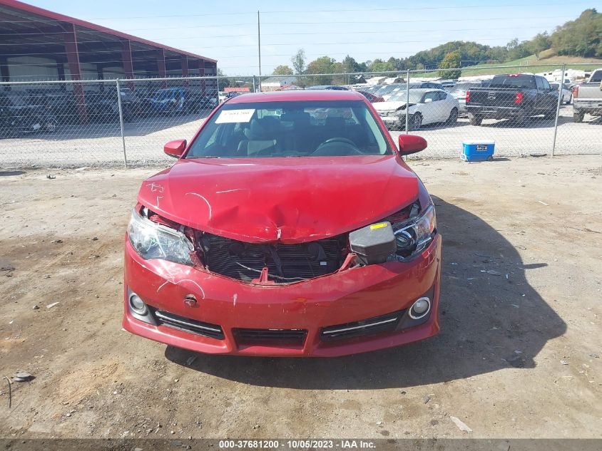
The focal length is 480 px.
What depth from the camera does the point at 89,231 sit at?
18.7ft

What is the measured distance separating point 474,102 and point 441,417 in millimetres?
15751

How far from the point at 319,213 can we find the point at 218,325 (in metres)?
0.81

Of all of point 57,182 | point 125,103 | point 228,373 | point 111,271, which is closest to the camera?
point 228,373

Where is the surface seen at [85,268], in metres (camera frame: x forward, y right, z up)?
(4.53, -2.05, -0.41)

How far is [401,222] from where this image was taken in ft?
8.91

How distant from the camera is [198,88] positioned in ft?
95.5

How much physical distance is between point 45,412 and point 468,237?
422cm

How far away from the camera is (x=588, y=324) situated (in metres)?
3.31

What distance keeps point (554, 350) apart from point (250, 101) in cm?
316

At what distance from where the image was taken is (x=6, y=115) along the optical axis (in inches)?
713

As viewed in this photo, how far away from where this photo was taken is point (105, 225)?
596 centimetres

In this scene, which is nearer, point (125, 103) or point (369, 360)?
point (369, 360)

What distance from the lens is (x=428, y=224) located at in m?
2.83

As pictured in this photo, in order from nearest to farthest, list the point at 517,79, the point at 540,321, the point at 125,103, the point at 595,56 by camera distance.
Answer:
the point at 540,321 < the point at 517,79 < the point at 125,103 < the point at 595,56

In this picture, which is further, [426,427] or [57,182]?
[57,182]

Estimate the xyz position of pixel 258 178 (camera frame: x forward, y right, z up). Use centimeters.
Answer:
(302, -27, 30)

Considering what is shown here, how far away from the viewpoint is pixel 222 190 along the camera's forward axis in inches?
113

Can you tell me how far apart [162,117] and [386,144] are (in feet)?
77.0

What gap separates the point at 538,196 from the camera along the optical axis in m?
6.98

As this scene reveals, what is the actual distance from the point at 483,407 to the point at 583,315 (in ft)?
4.89

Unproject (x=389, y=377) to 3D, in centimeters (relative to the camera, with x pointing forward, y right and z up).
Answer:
(276, 51, -88)

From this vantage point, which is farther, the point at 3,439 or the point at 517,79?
the point at 517,79
